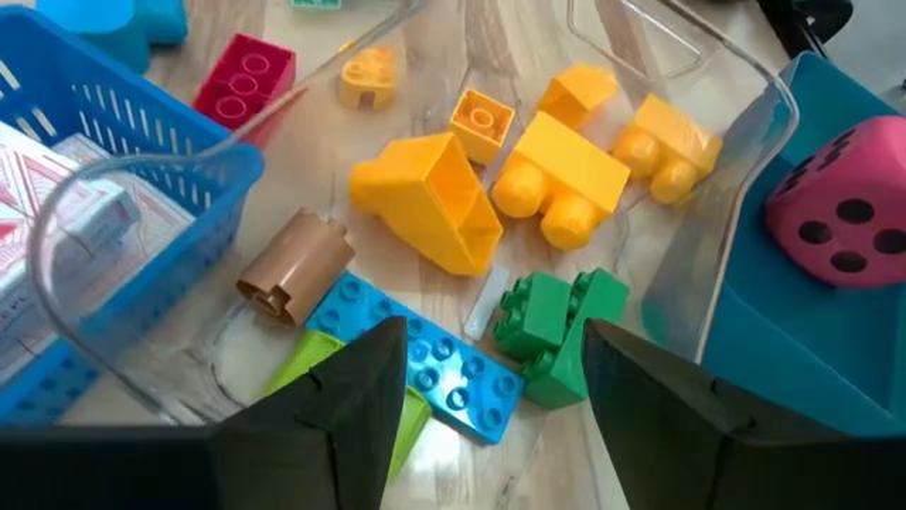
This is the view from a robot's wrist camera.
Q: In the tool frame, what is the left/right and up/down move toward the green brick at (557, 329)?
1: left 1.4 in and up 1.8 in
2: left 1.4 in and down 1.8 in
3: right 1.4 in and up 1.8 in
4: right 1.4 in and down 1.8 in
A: 4
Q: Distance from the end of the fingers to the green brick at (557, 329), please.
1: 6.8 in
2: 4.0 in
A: 2
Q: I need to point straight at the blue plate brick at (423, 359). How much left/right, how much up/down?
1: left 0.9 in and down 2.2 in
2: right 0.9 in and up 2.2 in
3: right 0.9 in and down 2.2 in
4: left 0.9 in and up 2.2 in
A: 1
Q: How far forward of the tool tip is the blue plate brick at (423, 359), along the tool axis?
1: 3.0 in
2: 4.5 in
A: 1
